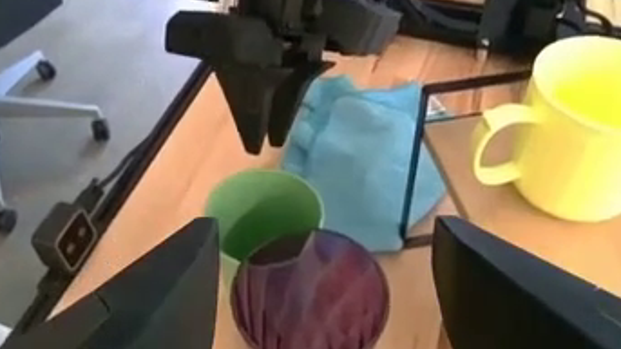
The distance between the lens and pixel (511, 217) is 398 millimeters.
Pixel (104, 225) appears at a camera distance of 568 millimeters.
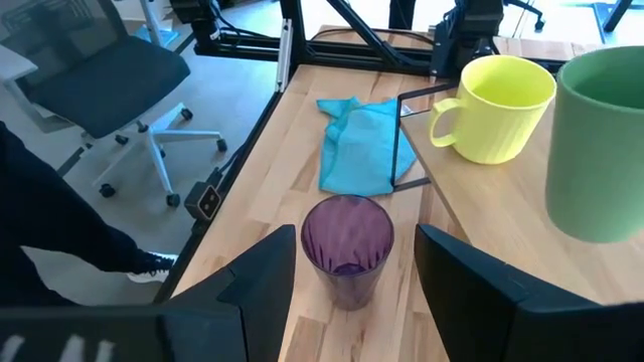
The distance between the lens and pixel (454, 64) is 681 millimeters.
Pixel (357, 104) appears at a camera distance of 643 millimeters.
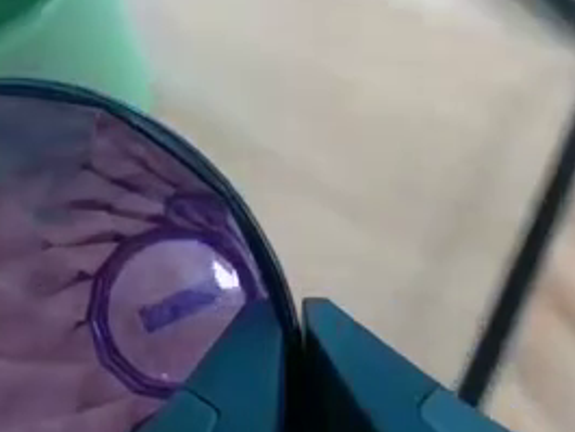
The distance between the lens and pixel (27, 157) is 124 millimeters.
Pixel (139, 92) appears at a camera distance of 329 millimeters.
